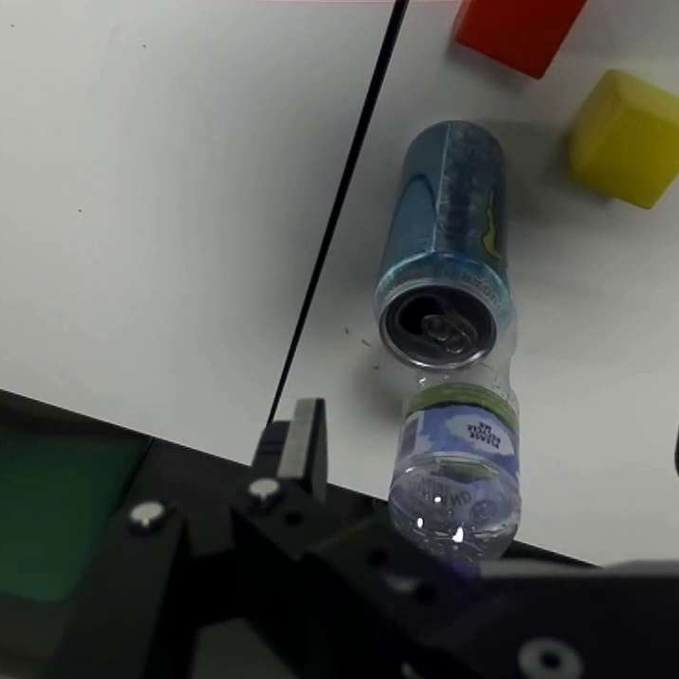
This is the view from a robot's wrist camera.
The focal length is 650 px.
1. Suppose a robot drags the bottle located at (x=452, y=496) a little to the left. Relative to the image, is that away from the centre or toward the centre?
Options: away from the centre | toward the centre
toward the centre
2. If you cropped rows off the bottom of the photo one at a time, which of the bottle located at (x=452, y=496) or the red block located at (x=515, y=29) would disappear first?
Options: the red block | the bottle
the bottle
